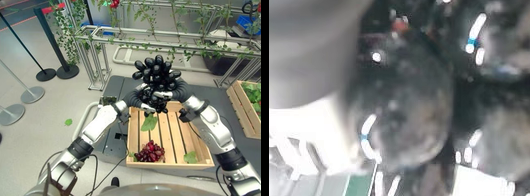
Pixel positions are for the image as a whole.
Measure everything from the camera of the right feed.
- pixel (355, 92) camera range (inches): 3.0
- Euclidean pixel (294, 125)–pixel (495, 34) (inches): 2.1
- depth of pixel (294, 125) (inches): 3.2
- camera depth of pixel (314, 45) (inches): 2.6
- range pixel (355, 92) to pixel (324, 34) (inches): 0.7
